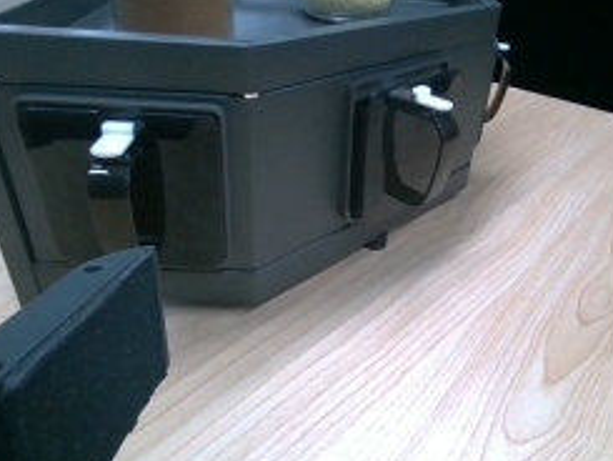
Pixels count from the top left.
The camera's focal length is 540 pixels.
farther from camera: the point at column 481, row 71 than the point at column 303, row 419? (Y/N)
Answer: Y.
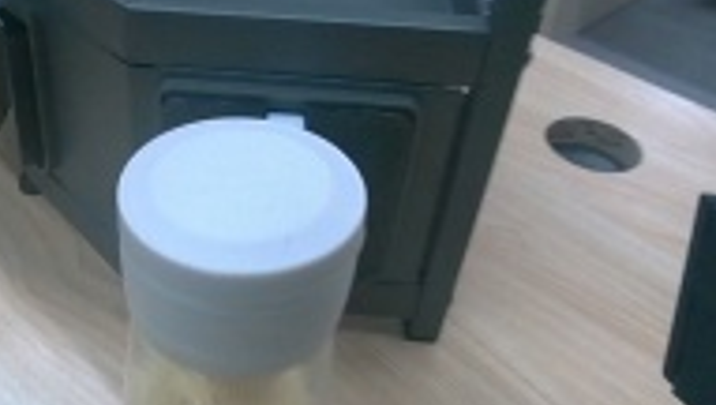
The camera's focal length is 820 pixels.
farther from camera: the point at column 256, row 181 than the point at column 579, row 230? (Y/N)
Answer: N.
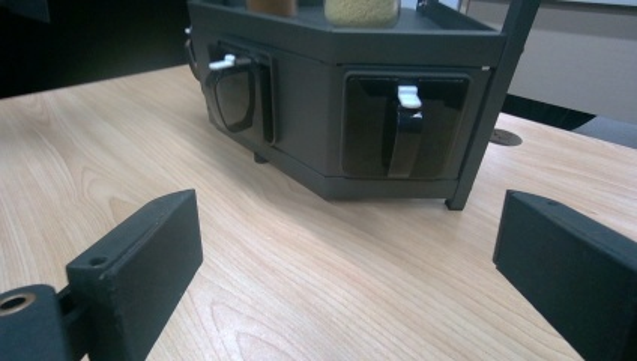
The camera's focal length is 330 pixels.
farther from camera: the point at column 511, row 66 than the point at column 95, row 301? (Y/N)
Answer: Y.
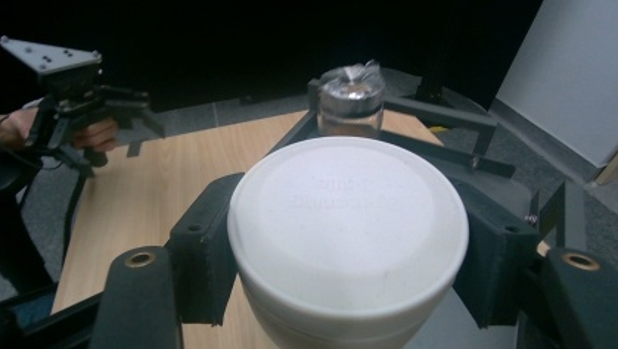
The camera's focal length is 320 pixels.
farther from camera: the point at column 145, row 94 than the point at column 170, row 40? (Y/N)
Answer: N.
